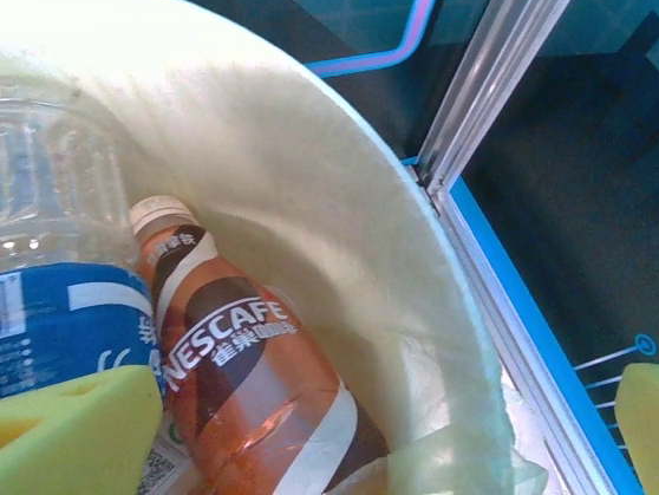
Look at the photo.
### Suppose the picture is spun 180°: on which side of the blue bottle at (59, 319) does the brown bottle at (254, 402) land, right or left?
left

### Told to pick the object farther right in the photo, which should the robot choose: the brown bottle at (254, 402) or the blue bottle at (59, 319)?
the brown bottle

